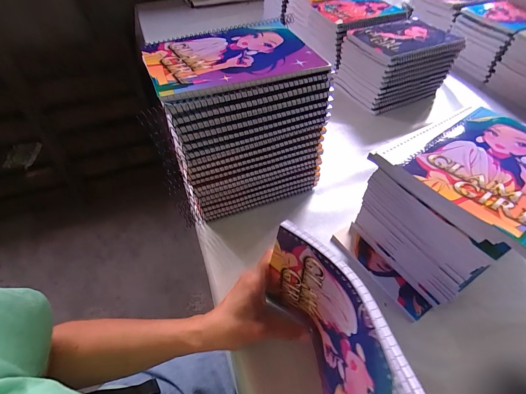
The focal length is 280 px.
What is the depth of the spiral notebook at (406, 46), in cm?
59.8
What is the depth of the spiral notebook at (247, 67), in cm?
33.8
